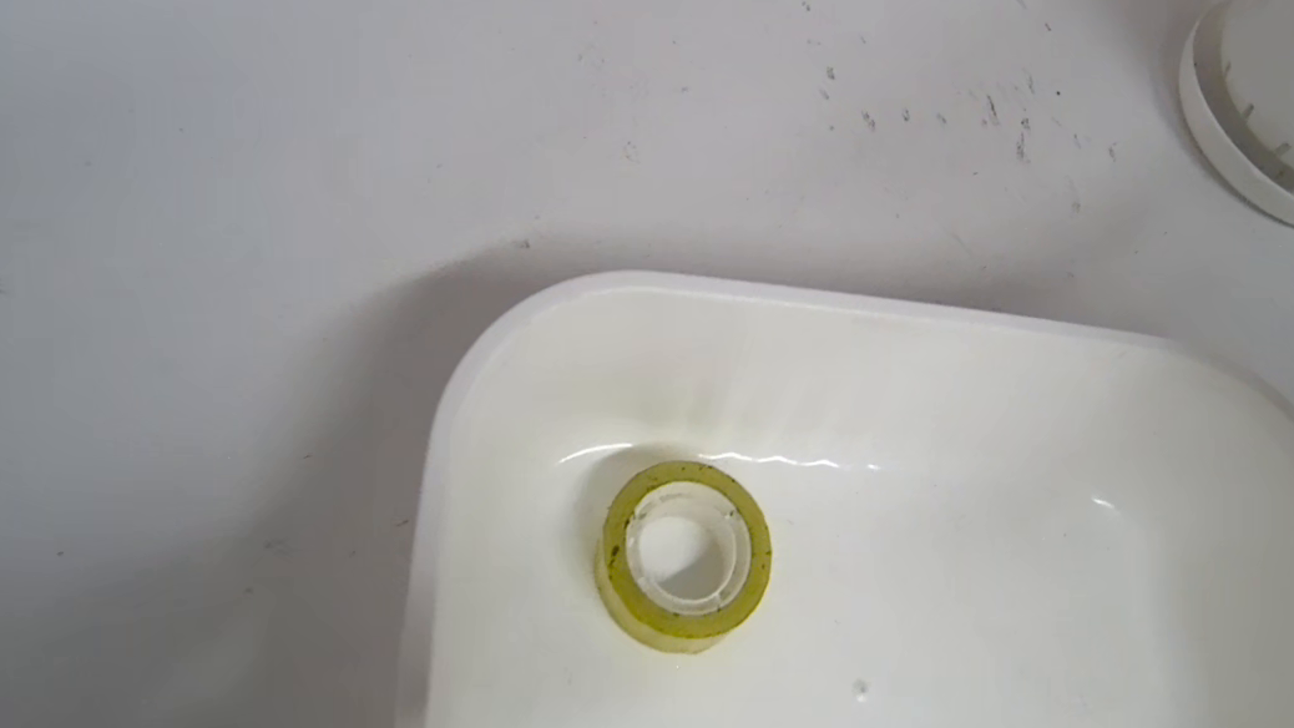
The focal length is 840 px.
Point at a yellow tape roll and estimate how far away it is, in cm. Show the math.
Pixel: (680, 620)
Edges: (683, 461), (683, 651)
Size in the image = 651 - 461 = 190 px
Actual size ≈ 5.0 cm
Depth = focal length · actual size / size in the image = 840 · 5.0 / 190 = 22.1 cm
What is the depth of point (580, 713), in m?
0.225
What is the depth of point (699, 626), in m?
0.223
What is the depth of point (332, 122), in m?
0.281
